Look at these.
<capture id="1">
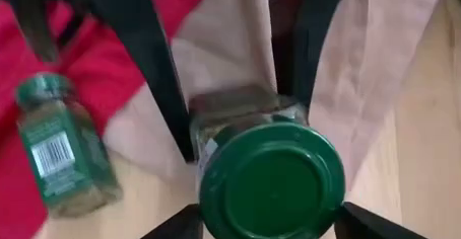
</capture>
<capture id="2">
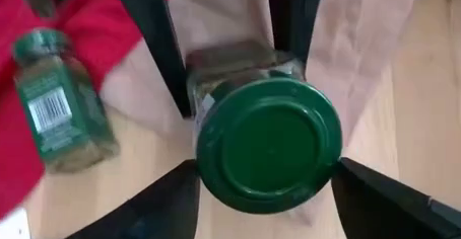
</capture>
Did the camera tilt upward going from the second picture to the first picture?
yes
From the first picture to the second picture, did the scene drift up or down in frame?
up
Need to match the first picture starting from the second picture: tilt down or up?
up
